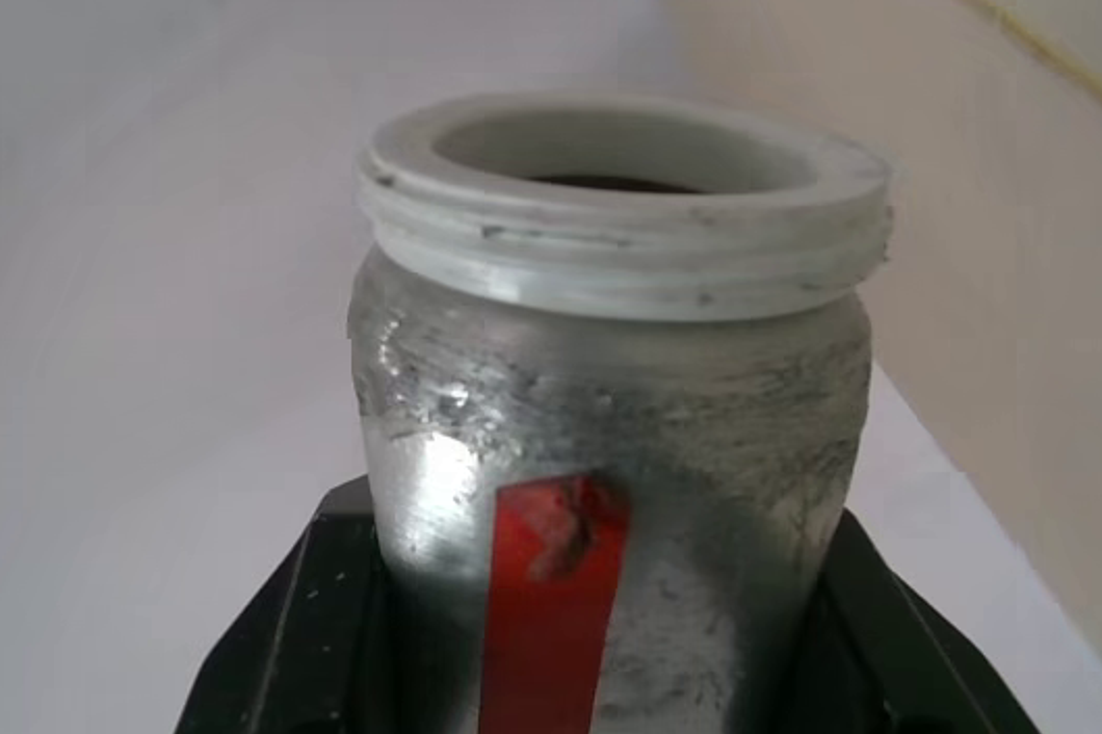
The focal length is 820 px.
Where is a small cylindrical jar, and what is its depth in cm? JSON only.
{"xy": [612, 325], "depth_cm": 5.5}
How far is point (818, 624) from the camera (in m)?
0.069
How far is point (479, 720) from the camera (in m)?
0.070
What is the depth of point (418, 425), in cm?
6.1
